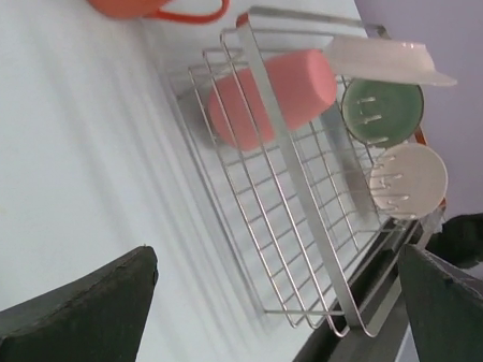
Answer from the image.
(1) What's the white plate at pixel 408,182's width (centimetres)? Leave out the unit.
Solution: 11.3
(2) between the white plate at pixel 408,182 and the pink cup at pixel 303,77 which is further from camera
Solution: white plate
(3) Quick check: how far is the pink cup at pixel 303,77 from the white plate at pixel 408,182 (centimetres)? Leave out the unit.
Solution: 34.1
